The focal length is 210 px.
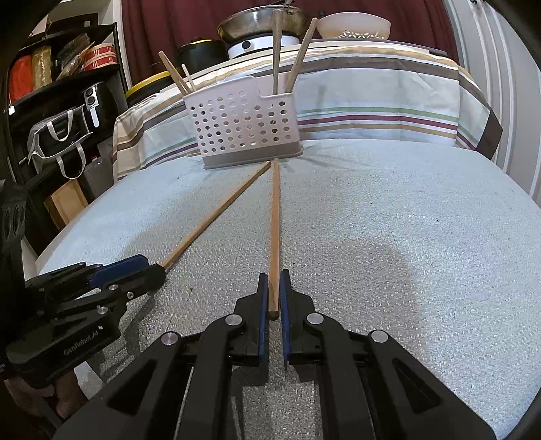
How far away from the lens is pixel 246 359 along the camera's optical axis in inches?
2.57

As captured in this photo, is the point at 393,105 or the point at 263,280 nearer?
the point at 263,280

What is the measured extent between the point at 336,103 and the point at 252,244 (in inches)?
16.59

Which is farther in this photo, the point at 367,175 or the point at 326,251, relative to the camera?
the point at 367,175

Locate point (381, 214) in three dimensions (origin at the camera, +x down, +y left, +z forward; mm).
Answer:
(-12, -96, 166)

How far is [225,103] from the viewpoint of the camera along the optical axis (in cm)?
28.4

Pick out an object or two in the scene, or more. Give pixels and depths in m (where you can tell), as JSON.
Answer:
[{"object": "caddy", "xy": [247, 125], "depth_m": 0.306}, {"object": "appliance", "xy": [103, 101]}]

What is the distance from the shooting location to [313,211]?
0.188 meters

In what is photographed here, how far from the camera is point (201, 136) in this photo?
33.4 cm

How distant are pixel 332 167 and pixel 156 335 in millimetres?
270

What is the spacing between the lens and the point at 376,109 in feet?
1.255

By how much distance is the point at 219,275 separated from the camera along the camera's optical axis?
0.147m

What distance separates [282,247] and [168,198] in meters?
0.222

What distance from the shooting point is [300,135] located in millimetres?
484

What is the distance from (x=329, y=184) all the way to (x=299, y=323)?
0.583 feet

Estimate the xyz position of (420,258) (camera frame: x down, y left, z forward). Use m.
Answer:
(0.022, -0.105, 0.119)

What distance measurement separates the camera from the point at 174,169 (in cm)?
41.8

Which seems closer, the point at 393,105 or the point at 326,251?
the point at 326,251
